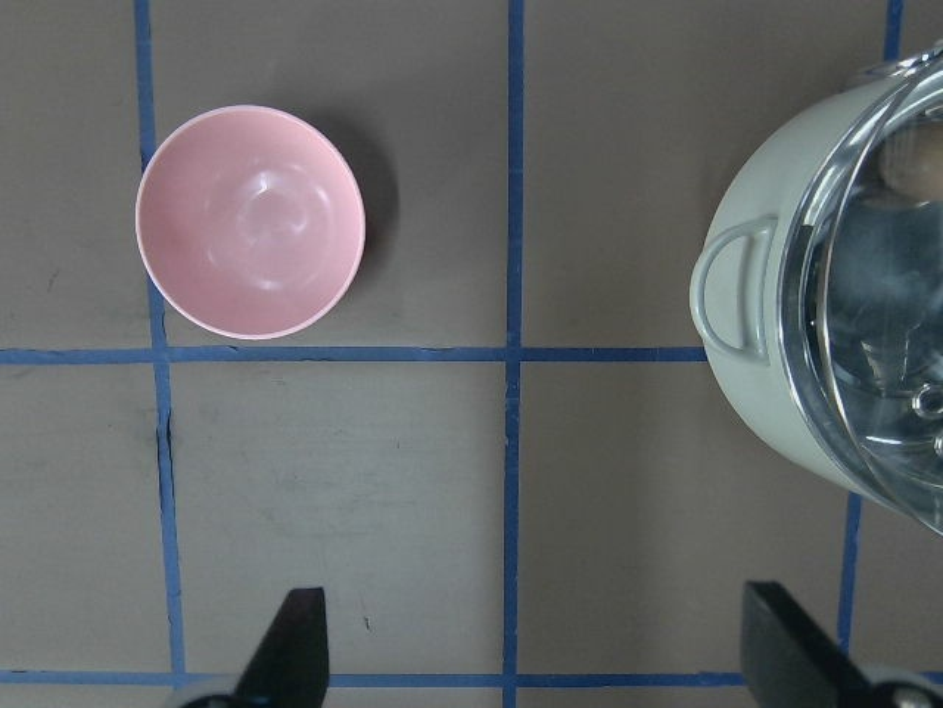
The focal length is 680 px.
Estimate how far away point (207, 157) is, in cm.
41.5
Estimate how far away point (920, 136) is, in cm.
36.9
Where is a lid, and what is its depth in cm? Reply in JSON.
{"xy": [875, 303], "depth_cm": 41.6}
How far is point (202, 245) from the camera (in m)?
0.44
